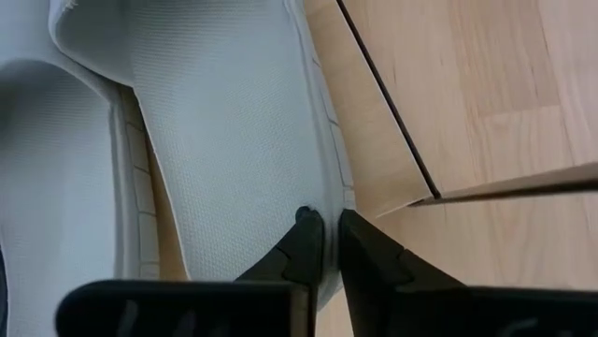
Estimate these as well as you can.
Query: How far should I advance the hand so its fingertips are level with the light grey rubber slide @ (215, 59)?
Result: Still 6.7 cm.
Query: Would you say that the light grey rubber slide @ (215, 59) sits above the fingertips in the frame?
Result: Yes.
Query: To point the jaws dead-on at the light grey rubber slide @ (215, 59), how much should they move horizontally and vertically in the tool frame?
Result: Shift 5.4 cm left and 5.6 cm up.
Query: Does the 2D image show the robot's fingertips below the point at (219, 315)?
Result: No.
